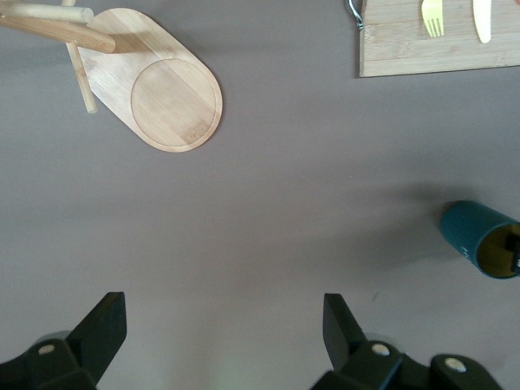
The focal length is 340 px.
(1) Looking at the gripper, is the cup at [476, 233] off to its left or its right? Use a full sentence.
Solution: Aligning the TCP with the cup at [476, 233] requires a shift to the right.
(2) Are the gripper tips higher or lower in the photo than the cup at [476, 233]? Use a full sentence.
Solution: The gripper tips are lower in the photo.
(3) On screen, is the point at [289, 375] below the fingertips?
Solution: Yes.
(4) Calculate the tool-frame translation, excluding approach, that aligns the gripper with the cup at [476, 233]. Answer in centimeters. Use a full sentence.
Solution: The alignment correction needed for the cup at [476, 233] in gripper coordinates is 32.3 centimeters to the right and 2.8 centimeters down.
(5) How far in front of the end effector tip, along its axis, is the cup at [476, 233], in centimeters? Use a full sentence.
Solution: Measured along the approach axis, the fingertips are short of the cup at [476, 233] by 28.6 centimeters.
